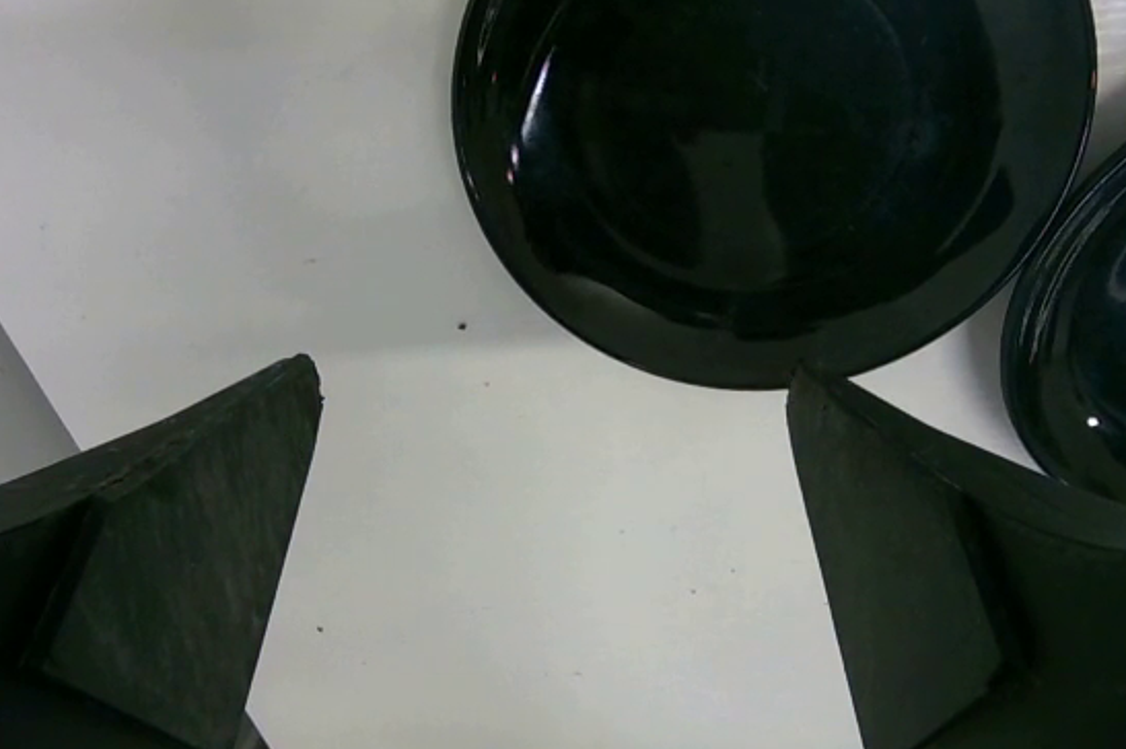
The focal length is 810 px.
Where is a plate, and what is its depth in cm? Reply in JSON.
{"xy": [775, 81], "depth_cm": 20.3}
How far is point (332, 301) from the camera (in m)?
0.26
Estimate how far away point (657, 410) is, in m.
0.26
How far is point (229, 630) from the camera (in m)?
0.11
